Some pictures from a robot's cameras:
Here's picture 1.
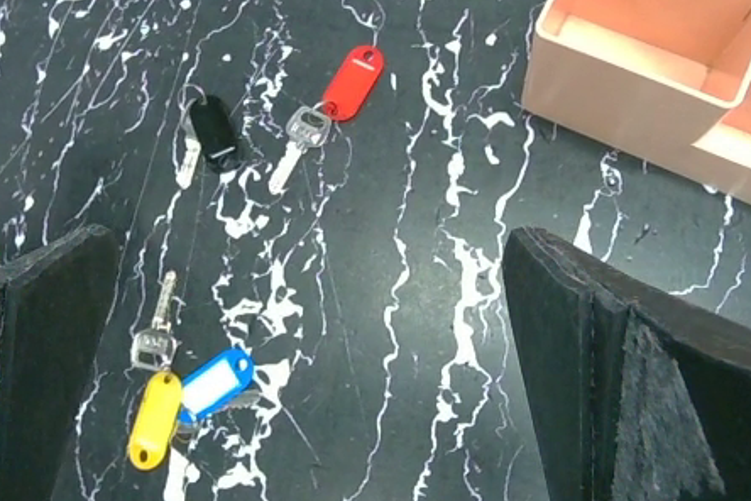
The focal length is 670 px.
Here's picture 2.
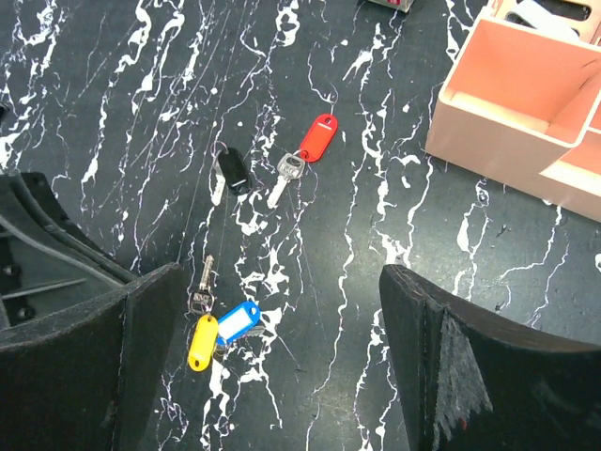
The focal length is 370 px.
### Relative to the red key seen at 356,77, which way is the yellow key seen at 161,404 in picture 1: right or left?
left

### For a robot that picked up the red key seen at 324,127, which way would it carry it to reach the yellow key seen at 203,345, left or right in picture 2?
left

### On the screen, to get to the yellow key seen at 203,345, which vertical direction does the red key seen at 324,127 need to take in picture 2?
down

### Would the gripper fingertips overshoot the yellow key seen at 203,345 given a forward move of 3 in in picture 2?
yes

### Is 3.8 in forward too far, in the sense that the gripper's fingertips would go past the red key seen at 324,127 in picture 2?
no

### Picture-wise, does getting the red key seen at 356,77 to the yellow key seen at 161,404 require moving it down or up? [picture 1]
down

